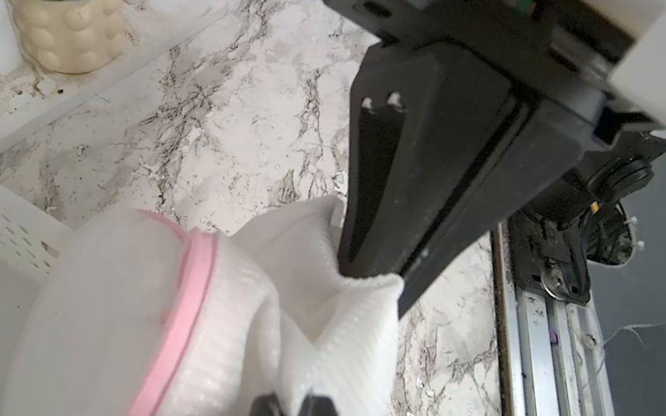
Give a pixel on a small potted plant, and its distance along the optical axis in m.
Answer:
[66, 22], 0.387 m

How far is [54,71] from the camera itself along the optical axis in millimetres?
433

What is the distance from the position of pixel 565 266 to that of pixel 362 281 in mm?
412

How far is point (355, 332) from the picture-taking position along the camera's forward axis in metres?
0.123

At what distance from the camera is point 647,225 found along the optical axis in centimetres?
57.6

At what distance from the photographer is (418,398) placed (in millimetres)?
407

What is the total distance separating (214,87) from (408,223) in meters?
0.418

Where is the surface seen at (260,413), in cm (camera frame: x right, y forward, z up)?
(-1.4, 8.9, -3.4)

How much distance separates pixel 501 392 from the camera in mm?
438

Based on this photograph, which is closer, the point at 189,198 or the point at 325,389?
the point at 325,389

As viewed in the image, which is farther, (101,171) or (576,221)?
(576,221)

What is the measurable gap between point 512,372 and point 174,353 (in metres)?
0.402

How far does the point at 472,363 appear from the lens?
17.12 inches

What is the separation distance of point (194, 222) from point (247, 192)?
0.058 meters

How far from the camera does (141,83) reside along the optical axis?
1.550 ft

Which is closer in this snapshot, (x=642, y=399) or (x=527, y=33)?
(x=527, y=33)

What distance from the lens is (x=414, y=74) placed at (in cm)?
12.4

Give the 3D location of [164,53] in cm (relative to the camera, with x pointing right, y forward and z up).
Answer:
(-18.7, 50.0, 16.0)
